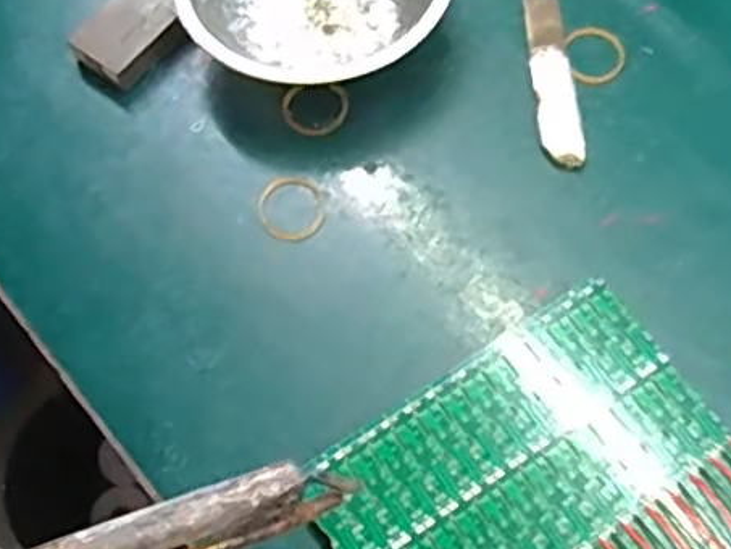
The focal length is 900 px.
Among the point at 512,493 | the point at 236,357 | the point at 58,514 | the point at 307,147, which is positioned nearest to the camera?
the point at 512,493

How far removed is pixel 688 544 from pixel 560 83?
0.212 meters

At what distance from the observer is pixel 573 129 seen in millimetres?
407

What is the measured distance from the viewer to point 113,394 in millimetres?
382

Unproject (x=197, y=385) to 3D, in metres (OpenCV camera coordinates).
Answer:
(-0.070, 0.046, 0.379)

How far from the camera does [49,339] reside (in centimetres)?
39.5

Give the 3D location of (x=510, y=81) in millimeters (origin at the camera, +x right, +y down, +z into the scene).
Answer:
(69, -91, 423)

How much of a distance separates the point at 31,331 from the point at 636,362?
257mm

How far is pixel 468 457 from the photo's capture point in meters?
0.345

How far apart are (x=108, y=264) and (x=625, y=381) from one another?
226 mm

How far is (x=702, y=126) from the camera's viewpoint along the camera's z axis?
41.0 cm

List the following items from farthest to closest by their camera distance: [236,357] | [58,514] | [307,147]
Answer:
[58,514] → [307,147] → [236,357]

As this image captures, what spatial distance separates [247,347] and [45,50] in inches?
7.40

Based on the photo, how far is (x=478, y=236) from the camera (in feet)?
1.297

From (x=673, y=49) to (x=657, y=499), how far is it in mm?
217

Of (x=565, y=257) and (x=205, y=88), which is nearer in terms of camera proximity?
(x=565, y=257)

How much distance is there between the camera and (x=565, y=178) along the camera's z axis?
0.403 m

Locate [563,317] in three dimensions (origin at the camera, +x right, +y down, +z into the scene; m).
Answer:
(0.081, 0.017, 0.366)

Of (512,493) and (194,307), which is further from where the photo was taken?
(194,307)

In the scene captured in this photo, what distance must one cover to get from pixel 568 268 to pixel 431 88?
11.2 centimetres

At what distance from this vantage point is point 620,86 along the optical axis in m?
0.419

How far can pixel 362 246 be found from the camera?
0.397m
